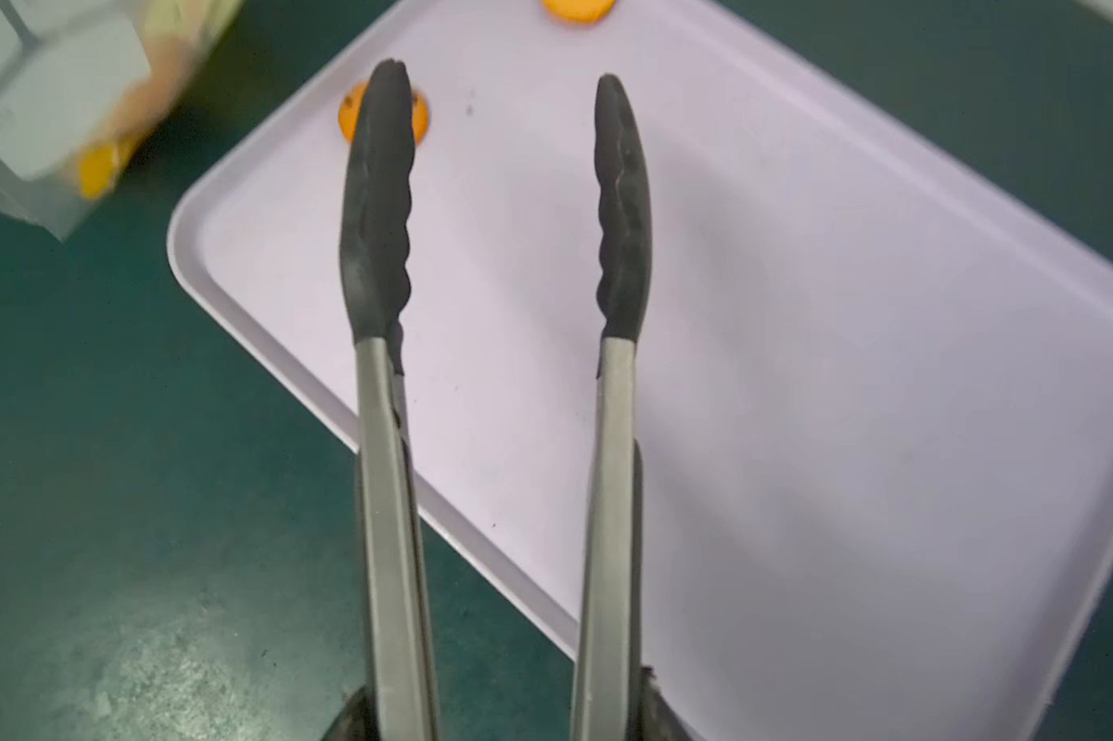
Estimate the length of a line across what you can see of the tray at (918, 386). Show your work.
Physical size ≈ 41.0 cm
Edge pixels: (377, 22), (1065, 664)
Size in the image = sqrt((1065 - 377)^2 + (664 - 22)^2) = 941 px
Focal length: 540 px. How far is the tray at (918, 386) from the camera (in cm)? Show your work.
Depth = focal length * physical size / size in the image = 540 * 41.0 / 941 = 23.5 cm
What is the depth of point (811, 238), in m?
0.262
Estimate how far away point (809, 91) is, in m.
0.286
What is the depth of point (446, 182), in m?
0.268
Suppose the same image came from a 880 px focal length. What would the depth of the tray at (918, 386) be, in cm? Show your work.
Depth = focal length * physical size / size in the image = 880 * 41.0 / 941 = 38.3 cm
